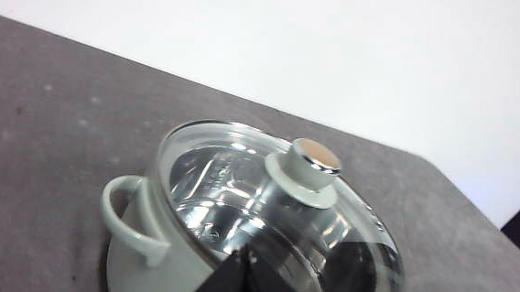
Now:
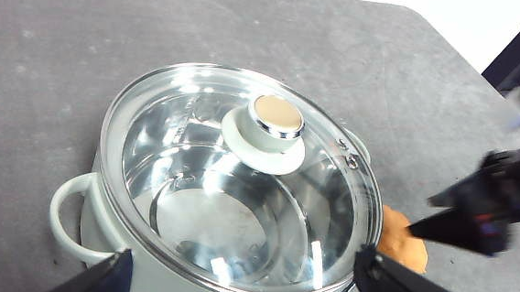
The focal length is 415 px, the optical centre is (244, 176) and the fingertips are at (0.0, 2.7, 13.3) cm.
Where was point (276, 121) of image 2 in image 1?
[317, 158]
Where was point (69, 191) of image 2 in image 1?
[120, 186]
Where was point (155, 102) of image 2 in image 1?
[205, 148]
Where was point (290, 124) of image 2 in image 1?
[328, 163]
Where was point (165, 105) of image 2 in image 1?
[212, 155]
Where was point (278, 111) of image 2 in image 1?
[319, 152]
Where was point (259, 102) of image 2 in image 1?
[304, 142]
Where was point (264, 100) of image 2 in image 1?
[307, 142]
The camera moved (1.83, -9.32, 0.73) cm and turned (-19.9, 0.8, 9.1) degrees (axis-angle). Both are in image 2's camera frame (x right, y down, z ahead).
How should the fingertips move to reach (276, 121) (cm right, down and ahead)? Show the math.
Same point in image 1: (317, 158)
Lens distortion: small
Corrected for the turn = (317, 158) rotated by (19.9, -0.8, -9.1) degrees = (301, -6)
Shift in y = -6 - 121 = -127 px
Pixels from centre = -6 - 176 = -182 px
Depth = (focal length * move down - pixels from centre * move ahead) / shift = (415 * (-9.32) - (-182) * 0.73) / (-127) = (-3867.8 - (-132.86)) / (-127) = -3734.94 / (-127) = 29.4 cm
Right of the camera = (x - centre x) * depth / focal length = (276 - 244) * 29.4 / 415 = 2.3 cm
Down from the camera = (y - centre y) * depth / focal length = (121 - 176) * 29.4 / 415 = -3.9 cm
Offset = (right, down, depth) - fingertips = (2.3, -3.9, 29.4) - (0.0, 2.7, 13.3) = (2.3, -6.6, 16.1) cm
Between the fingers? no
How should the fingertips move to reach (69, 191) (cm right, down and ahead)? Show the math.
Same point in image 1: (120, 186)
Lens distortion: small
Corrected for the turn = (120, 186) rotated by (19.9, -0.8, -9.1) degrees = (99, 59)
Shift in y = 59 - 191 = -132 px
Pixels from centre = 59 - 176 = -117 px
Depth = (focal length * move down - pixels from centre * move ahead) / shift = (415 * (-9.32) - (-117) * 0.73) / (-132) = (-3867.8 - (-85.41)) / (-132) = -3782.39 / (-132) = 28.7 cm
Right of the camera = (x - centre x) * depth / focal length = (69 - 244) * 28.7 / 415 = -12.1 cm
Down from the camera = (y - centre y) * depth / focal length = (191 - 176) * 28.7 / 415 = 1.0 cm
Offset = (right, down, depth) - fingertips = (-12.1, 1.0, 28.7) - (0.0, 2.7, 13.3) = (-12.1, -1.7, 15.4) cm
Between the fingers? no
